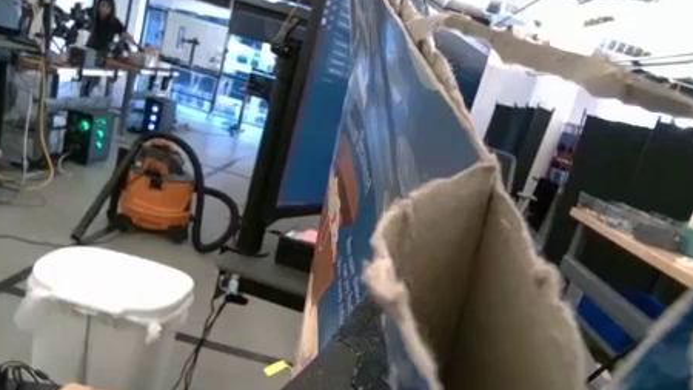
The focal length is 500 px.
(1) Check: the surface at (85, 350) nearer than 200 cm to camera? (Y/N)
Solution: Y
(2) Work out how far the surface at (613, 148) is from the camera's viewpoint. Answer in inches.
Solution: 138.8 in
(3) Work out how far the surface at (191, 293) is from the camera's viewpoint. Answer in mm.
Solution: 1535 mm
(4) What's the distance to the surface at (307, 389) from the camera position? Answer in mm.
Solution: 60 mm
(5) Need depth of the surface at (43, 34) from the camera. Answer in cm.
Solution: 373.5 cm
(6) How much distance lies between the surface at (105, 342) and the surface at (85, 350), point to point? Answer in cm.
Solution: 7.0 cm
